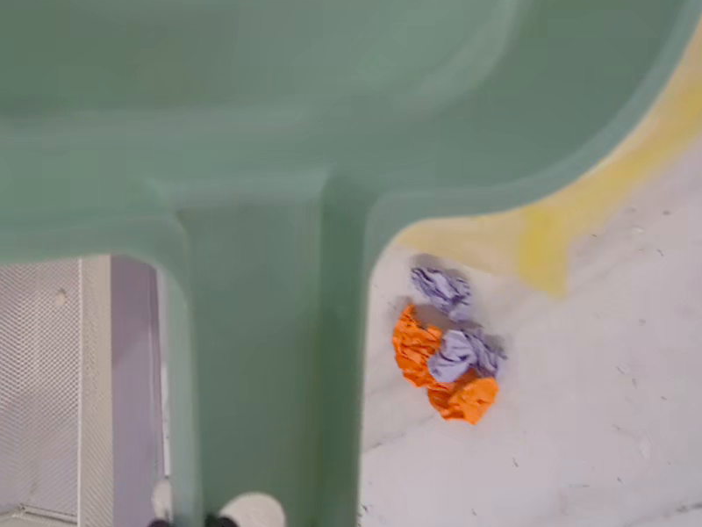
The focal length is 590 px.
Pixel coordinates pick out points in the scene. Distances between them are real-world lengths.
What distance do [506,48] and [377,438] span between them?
1.127 ft

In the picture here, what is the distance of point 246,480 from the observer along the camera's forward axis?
0.090 metres

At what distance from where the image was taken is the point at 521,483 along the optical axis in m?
0.391

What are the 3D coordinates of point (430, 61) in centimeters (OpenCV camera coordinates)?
(1.3, -3.5, 11.5)

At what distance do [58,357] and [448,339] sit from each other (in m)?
0.270

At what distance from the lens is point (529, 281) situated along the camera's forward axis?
395mm

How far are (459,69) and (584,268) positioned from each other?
0.947 ft

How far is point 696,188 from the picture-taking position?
364mm

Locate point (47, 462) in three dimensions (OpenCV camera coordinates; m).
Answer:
(-0.223, 0.139, 0.406)

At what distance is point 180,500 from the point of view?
8.3 centimetres

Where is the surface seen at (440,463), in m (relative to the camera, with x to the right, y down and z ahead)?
(0.049, 0.116, 0.410)

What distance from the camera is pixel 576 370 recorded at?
38.2cm

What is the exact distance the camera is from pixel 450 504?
1.334 ft

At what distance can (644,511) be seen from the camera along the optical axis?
0.367m

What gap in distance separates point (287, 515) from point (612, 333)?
0.316 metres

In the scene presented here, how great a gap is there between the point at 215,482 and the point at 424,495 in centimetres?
35.0

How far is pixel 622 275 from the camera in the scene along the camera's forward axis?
37.6cm

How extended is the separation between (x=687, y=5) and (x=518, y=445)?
0.319 m
